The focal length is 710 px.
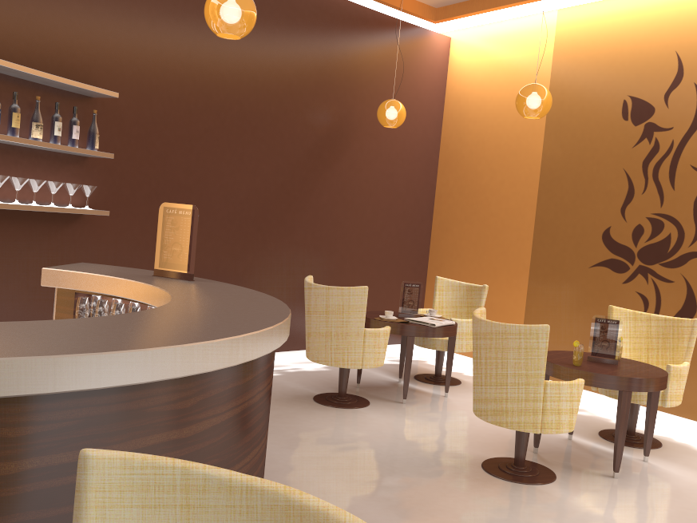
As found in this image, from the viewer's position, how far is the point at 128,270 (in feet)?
13.7

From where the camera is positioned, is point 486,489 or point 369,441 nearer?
point 486,489

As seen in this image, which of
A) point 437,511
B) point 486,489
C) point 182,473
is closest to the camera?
point 182,473

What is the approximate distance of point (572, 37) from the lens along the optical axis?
23.2 ft

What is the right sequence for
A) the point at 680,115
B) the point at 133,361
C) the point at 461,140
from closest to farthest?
the point at 133,361
the point at 680,115
the point at 461,140

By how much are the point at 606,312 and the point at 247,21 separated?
440 cm

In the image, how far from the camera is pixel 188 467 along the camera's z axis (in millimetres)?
1437

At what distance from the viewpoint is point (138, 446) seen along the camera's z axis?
2.09 meters

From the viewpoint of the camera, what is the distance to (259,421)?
2748 millimetres

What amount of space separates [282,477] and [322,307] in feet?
5.69

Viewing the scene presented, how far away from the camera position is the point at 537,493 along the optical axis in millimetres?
4197

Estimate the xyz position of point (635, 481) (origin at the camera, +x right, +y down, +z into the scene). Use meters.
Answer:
(1.87, 1.44, 4.57)

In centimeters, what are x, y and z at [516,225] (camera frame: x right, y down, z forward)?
(180, -38, 753)

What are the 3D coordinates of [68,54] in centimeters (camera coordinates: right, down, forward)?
(-200, -148, 511)

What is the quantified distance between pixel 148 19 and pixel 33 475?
4.64m

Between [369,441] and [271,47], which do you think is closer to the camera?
[369,441]

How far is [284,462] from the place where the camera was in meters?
4.35

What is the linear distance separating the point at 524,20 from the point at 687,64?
2.01m

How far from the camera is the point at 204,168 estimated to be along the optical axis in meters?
6.37

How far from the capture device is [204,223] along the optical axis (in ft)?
21.1

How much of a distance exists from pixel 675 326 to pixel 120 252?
14.8 ft

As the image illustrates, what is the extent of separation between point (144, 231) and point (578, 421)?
13.1 ft

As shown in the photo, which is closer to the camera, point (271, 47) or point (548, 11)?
point (271, 47)
